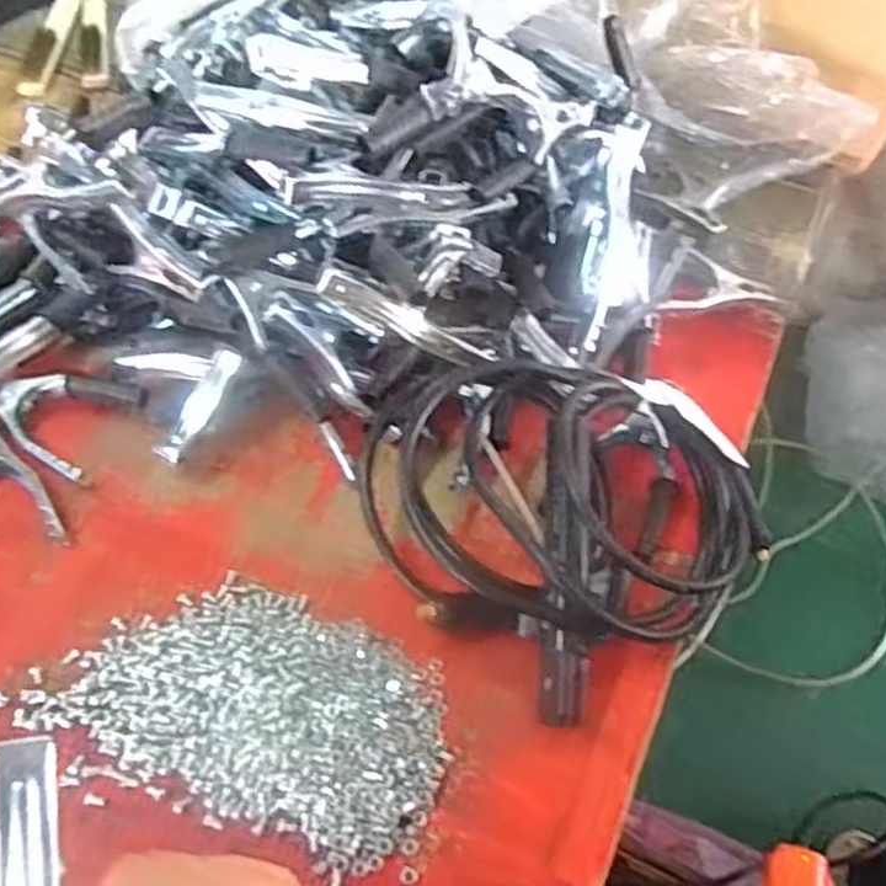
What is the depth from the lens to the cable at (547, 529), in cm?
58.2
